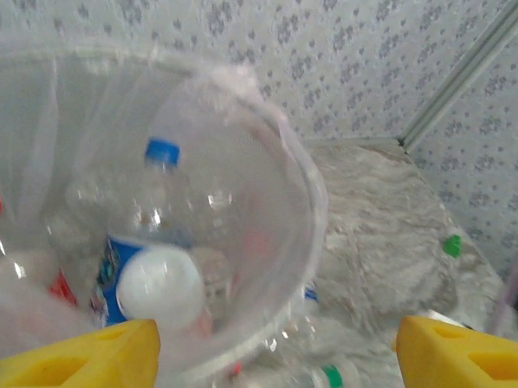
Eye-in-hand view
Operator: If this image were rotated 180 degrees, which side of the blue-capped bottle near column 149, row 214 would the gripper be on, left or right? Format: JSON
Robot: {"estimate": "left"}
Operator: A hand reaching in from which edge of the photo is less likely to knock the blue-capped bottle near column 149, row 214, left or right? Format: JSON
Robot: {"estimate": "right"}
Operator: If I widen the canvas only on the side opposite where the blue cap near column 160, row 151 lies relative to the gripper, do I extend the right or left edge? Format: JSON
Robot: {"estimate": "right"}
